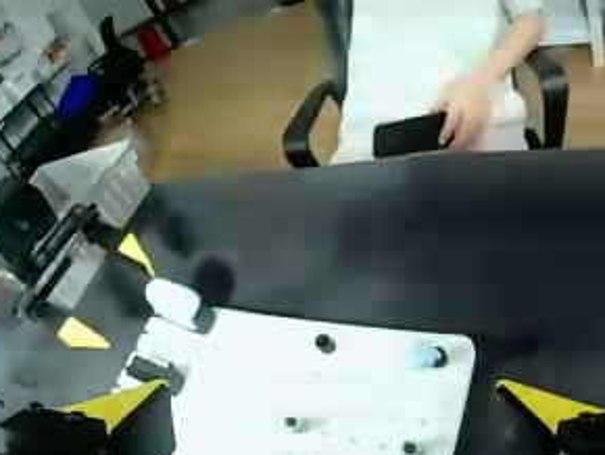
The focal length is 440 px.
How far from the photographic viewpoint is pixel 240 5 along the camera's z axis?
13.273 ft

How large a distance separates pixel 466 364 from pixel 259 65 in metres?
3.034

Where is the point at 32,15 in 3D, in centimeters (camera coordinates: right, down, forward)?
(-321.1, -244.9, 401.6)

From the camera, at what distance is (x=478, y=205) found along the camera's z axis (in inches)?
13.15

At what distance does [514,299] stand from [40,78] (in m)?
5.071

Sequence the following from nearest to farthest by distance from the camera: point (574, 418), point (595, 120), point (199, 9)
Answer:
point (574, 418)
point (595, 120)
point (199, 9)

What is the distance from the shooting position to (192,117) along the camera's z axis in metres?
2.856

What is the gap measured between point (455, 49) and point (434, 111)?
0.162 metres

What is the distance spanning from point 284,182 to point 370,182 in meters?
0.106

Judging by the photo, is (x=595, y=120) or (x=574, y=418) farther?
(x=595, y=120)

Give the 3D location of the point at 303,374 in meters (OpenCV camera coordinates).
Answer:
(0.000, 0.102, 0.296)

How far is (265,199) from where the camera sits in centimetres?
47.1

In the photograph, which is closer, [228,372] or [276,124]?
[228,372]

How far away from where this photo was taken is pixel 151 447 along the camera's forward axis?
0.091 m

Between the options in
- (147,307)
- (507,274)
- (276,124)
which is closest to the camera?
(507,274)

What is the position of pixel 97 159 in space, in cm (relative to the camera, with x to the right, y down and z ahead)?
(-33.0, -10.8, 64.9)

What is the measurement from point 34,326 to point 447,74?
2.719ft

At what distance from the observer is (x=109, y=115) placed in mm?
3540

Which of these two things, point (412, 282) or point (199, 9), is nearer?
point (412, 282)

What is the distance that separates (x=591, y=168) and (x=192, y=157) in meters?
2.335

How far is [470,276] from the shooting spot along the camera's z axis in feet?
0.969

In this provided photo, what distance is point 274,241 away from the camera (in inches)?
16.39

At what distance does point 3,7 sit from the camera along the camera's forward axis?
3698 millimetres
